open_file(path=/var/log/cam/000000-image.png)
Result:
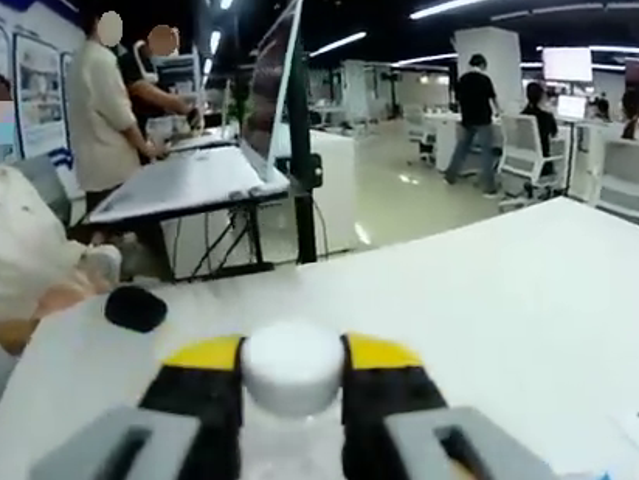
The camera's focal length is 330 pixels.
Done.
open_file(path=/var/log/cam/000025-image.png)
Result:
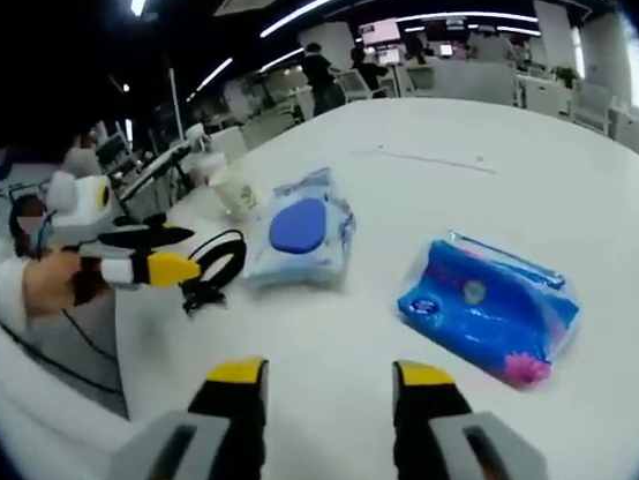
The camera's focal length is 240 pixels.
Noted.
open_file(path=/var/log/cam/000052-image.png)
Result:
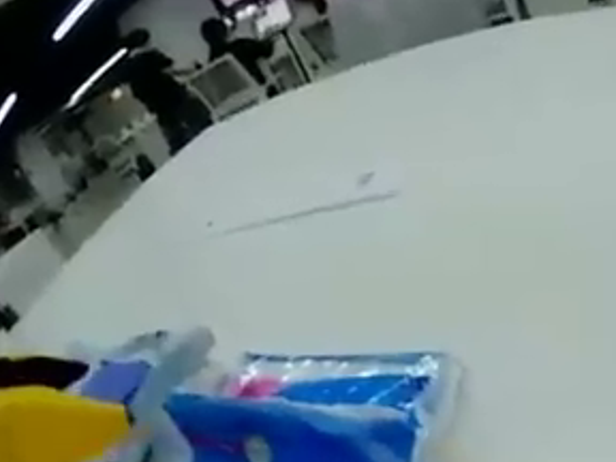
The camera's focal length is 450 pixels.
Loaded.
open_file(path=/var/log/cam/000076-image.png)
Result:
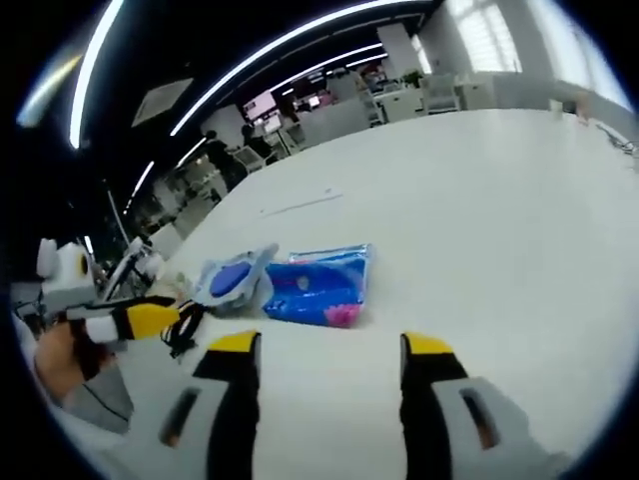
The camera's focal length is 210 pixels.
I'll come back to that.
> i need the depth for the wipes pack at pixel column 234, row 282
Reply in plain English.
Around 31 centimeters.
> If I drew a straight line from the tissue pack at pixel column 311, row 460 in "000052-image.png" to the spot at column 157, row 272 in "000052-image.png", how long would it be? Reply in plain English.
About 37 centimeters, straight-line.
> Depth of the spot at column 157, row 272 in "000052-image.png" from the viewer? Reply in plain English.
Somewhere near 49 centimeters.
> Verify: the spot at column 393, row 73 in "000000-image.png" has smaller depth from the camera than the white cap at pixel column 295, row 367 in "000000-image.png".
no
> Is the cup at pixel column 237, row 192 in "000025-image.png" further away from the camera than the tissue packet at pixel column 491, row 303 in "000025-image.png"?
yes
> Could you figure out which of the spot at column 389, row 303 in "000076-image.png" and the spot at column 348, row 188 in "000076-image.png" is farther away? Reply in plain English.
The spot at column 348, row 188 in "000076-image.png" is more distant.
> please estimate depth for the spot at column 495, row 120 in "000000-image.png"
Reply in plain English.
Depth: 290 centimeters.
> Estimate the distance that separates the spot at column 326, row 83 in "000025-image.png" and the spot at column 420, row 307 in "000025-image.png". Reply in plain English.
Around 382 centimeters.
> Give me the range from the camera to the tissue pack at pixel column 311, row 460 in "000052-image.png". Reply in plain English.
I'd estimate 17 centimeters.
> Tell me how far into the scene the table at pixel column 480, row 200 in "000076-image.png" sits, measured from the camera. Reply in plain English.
Around 25 centimeters.
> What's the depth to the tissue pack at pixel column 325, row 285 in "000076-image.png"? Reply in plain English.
I'd say 24 centimeters.
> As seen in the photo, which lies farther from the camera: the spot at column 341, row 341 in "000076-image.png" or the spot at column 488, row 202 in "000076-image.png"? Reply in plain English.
The spot at column 488, row 202 in "000076-image.png" is the more distant one.
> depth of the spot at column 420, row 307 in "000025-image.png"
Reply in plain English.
That's 17 centimeters.
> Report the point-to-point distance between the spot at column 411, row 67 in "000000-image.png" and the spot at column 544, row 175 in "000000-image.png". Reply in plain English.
About 355 centimeters.
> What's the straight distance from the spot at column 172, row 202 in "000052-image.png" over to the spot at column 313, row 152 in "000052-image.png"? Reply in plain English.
Just about 29 centimeters.
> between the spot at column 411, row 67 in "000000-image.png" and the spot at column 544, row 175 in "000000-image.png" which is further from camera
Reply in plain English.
It's the spot at column 411, row 67 in "000000-image.png".
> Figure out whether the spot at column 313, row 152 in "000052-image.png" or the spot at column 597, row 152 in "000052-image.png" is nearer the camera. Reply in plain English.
It's the spot at column 597, row 152 in "000052-image.png".
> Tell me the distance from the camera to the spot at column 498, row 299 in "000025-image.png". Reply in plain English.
About 14 centimeters from the camera.
